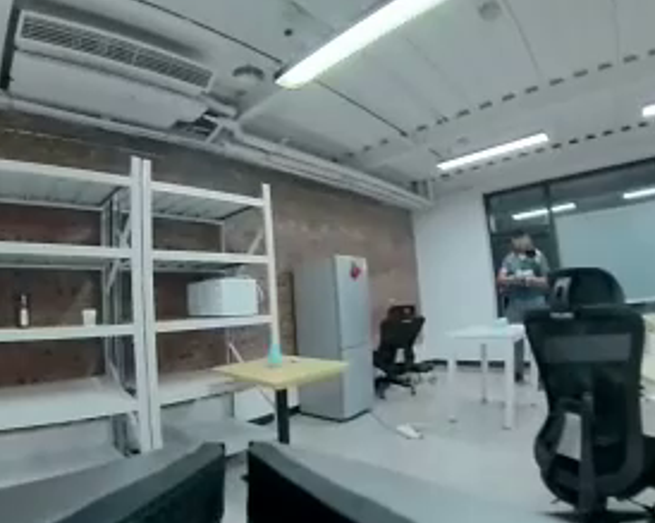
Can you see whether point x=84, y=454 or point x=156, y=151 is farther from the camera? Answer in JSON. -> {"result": "point x=156, y=151"}
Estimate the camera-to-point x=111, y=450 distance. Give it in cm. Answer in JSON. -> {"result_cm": 196}
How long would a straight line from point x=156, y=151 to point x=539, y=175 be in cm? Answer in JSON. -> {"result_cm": 533}
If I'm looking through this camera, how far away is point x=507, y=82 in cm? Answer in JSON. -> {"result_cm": 329}
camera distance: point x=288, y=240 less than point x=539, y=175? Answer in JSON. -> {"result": true}
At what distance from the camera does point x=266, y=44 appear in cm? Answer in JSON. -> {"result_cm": 240}
